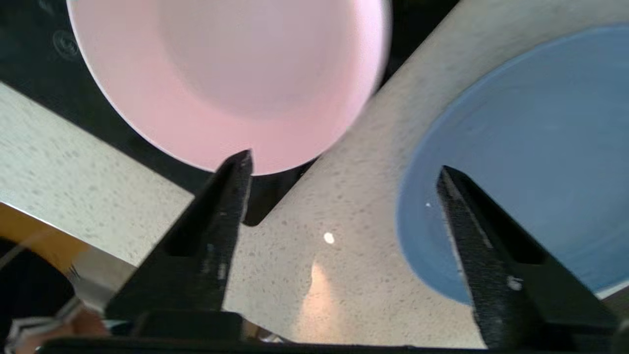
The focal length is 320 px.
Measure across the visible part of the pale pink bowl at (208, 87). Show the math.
Actual size ≈ 12.9 cm
Edges: (100, 87), (374, 87)
Size in the image = 374 - 100 = 274 px
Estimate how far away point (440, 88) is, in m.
0.19
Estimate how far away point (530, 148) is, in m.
0.21
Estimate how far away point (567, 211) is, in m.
0.23
